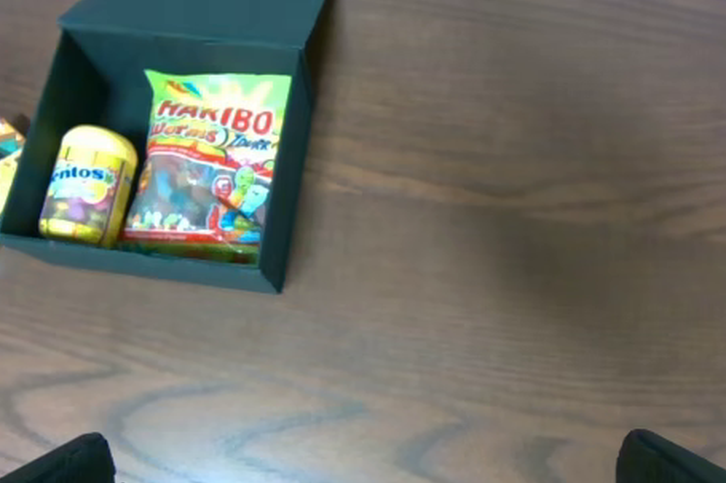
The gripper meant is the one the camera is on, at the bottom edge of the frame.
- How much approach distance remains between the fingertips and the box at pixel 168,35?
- 0.373m.
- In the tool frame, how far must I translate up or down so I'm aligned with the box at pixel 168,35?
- Up: 0.080m.
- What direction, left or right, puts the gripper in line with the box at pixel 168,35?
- Left.
